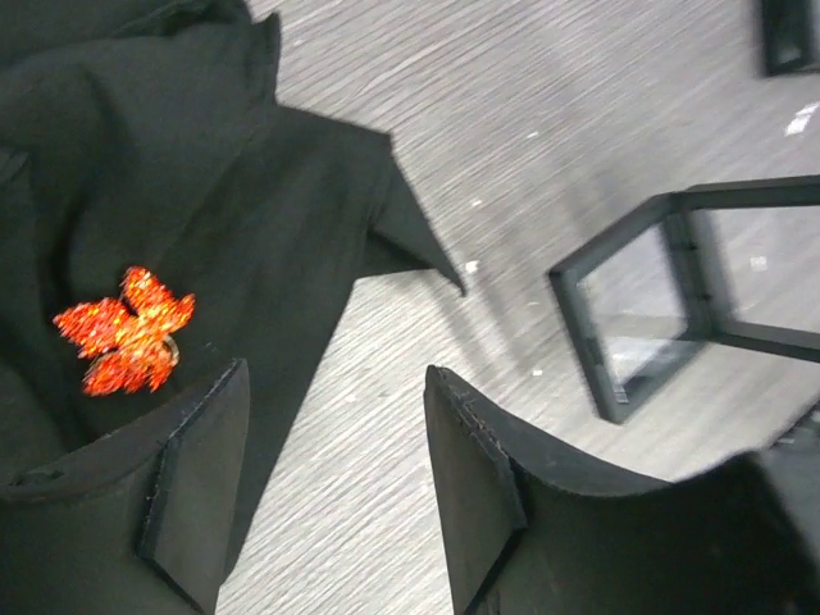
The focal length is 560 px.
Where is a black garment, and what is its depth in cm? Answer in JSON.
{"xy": [115, 156], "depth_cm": 16.2}
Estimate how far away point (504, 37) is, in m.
0.253
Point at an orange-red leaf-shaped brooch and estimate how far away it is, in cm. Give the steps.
Position in the image: (119, 336)
Opposite edges: (94, 360), (193, 296)
Size in pixels = √((193 - 94)² + (360 - 296)²) = 118 px
Real size ≈ 4.0 cm
Depth = focal length · real size / size in pixels = 560 · 4.0 / 118 = 19.0 cm
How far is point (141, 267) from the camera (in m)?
0.190
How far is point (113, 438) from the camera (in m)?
0.093
